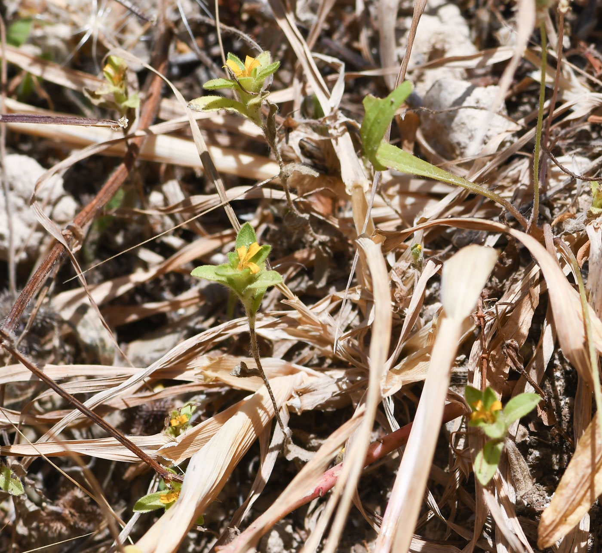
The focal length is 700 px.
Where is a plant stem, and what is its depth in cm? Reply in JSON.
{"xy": [539, 121], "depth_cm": 18.9}
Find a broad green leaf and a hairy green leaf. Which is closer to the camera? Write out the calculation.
Broad green leaf: at (430, 171), depth ~ 19.7 cm
Hairy green leaf: at (380, 120), depth ~ 17.7 cm
Compare the depths: 17.7 < 19.7
Closer to the camera: hairy green leaf
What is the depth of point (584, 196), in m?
0.238
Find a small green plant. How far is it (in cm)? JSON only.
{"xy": [247, 291], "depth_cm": 18.6}
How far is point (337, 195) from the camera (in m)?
0.261
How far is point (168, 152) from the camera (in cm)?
27.8
